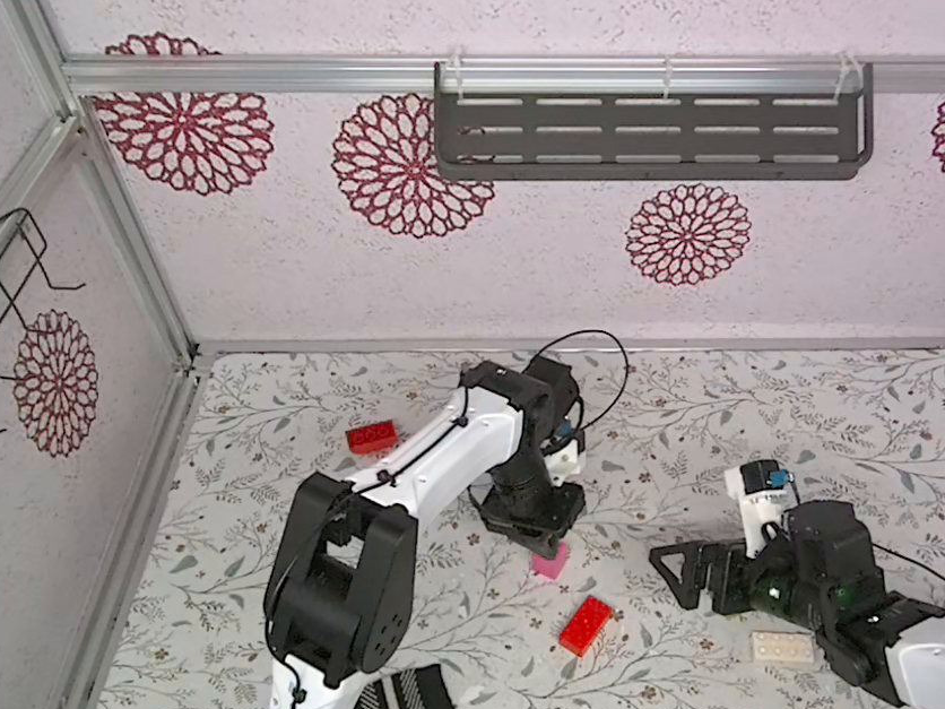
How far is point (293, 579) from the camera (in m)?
0.606
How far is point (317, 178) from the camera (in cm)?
106.6
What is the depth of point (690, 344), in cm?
128.4
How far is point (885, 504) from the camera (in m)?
1.064
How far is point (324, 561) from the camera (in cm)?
62.9
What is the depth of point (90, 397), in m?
1.048
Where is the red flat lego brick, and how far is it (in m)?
(592, 617), 0.946 m
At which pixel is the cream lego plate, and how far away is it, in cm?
(763, 646), 92.4 cm
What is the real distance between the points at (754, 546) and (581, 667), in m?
0.256
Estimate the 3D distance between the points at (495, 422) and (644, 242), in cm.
54.5
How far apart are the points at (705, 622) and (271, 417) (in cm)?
64.1
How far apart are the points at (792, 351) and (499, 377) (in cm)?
63.6
